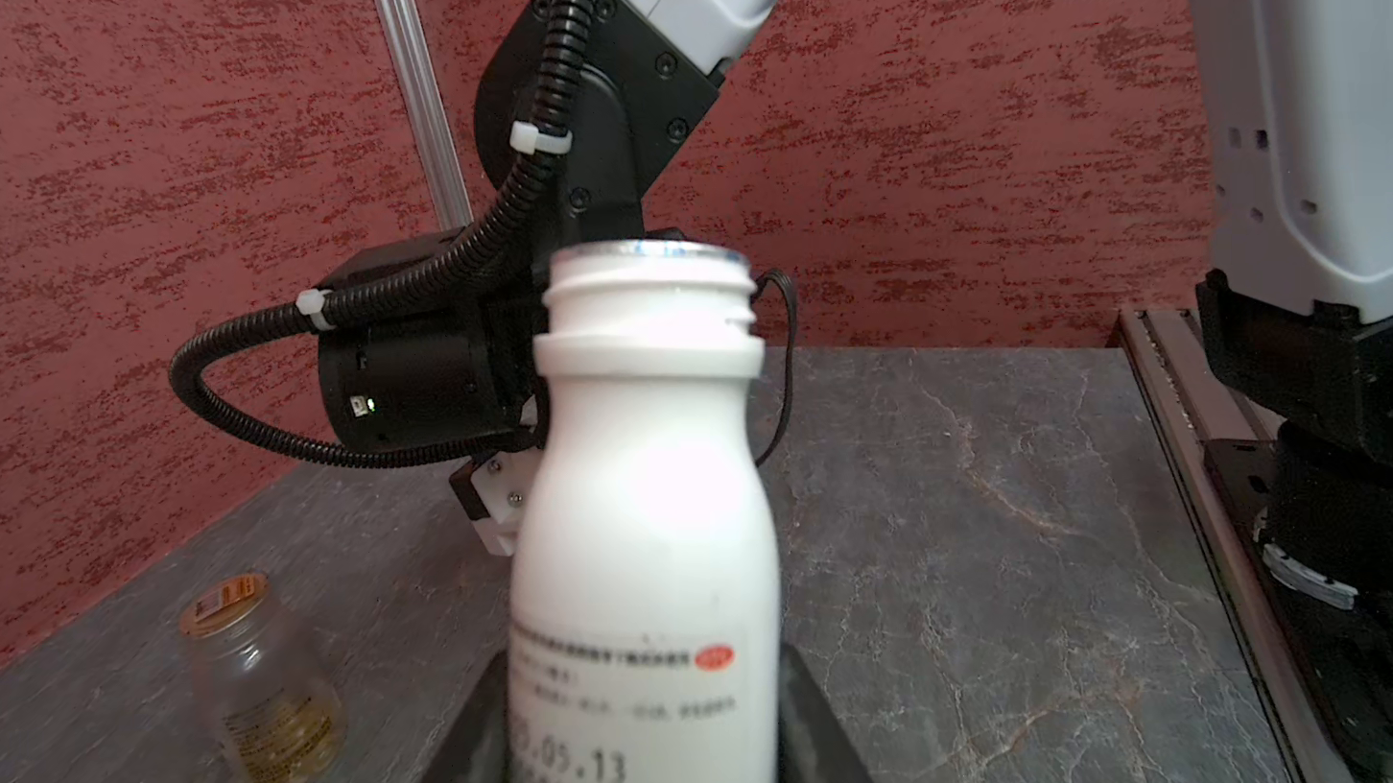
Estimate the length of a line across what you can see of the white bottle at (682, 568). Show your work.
Actual span ≈ 3.1 cm
Edge pixels: (514, 566), (778, 570)
Span in pixels = sqrt((778 - 514)^2 + (570 - 566)^2) = 264 px
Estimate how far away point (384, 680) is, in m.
0.372
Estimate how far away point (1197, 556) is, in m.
0.335
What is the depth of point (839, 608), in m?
0.352
